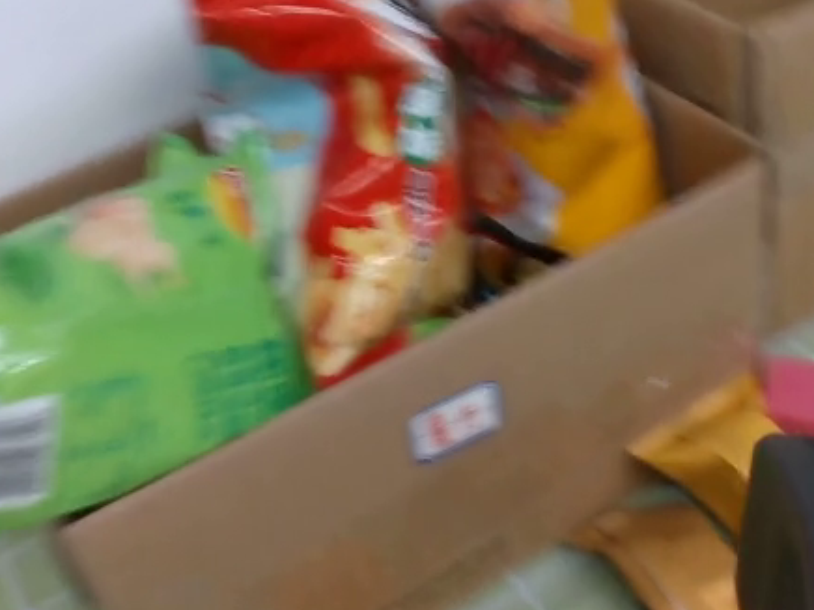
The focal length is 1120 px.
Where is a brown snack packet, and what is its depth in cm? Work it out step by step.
Pixel: (669, 551)
Endpoints: (644, 603), (722, 539)
Apparent size = sqrt((722 - 644)**2 + (603 - 539)**2) = 101 px
Physical size ~ 4.1 cm
Distance = focal length * physical size / apparent size = 1120 * 4.1 / 101 = 45.5 cm
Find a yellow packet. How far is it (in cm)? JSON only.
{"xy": [702, 450], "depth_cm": 46.8}
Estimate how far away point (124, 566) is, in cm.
36.0
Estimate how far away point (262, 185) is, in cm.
42.0
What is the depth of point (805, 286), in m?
0.528
